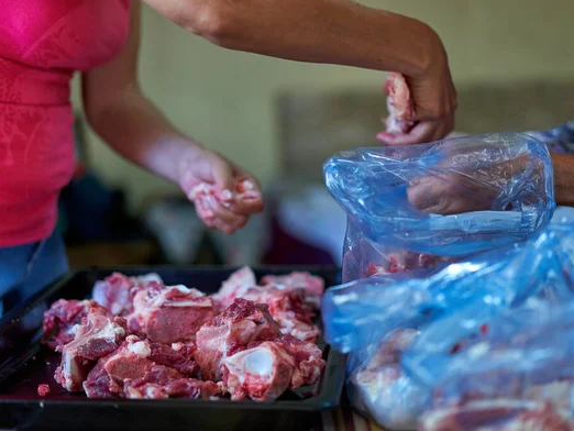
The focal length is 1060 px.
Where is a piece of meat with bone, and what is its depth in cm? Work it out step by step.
Location: (135, 366)
Endpoints: (84, 384), (185, 352)
Apparent size = sqrt((185 - 84)^2 + (384 - 352)^2) = 106 px
Physical size: about 11.8 cm
Depth = focal length * physical size / apparent size = 1060 * 11.8 / 106 = 118.0 cm
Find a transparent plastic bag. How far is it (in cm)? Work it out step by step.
Location: (440, 196)
Endpoints: (345, 209), (552, 180)
Apparent size = sqrt((552 - 345)^2 + (209 - 180)^2) = 209 px
Physical size: about 24.4 cm
Depth = focal length * physical size / apparent size = 1060 * 24.4 / 209 = 123.8 cm
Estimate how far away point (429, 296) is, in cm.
109.2
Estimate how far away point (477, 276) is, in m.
1.083
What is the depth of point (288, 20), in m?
1.189
